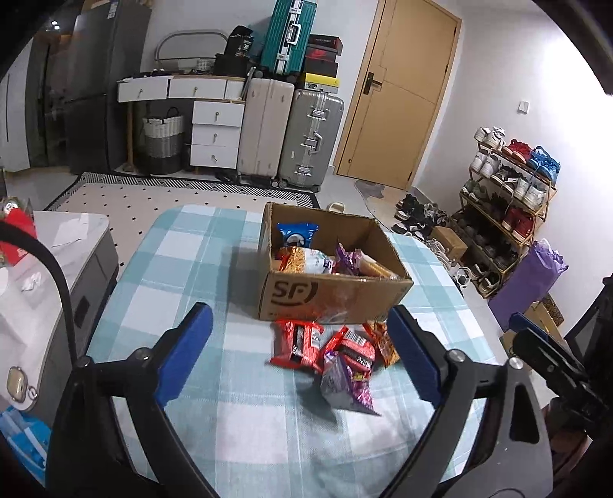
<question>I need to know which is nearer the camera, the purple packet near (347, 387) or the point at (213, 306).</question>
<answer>the purple packet near (347, 387)</answer>
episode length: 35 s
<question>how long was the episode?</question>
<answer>The episode was 35 s long.</answer>
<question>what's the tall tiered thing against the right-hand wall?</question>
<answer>It's a shoe rack filled with pairs of shoes.</answer>
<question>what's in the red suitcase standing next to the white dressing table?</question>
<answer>There's no red suitcase beside the dressing table; the ones standing there are silver-grey, and they're closed.</answer>
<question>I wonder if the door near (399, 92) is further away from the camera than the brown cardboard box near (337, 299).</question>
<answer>yes</answer>
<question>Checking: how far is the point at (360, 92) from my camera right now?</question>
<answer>7.0 feet</answer>
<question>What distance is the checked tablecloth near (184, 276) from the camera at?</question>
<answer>1.3 feet</answer>
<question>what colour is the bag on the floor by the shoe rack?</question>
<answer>It's purple.</answer>
